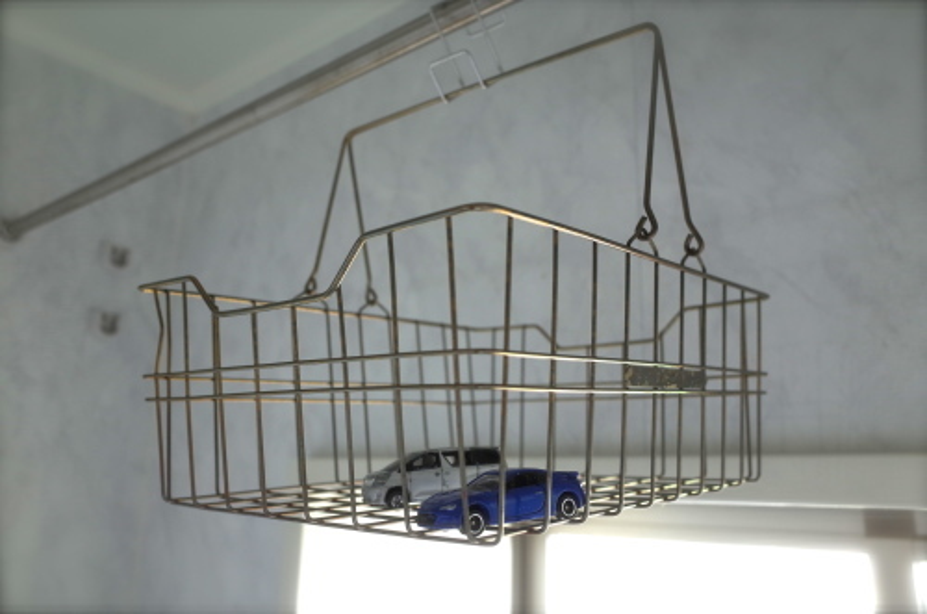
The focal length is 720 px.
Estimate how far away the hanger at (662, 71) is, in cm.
39.1
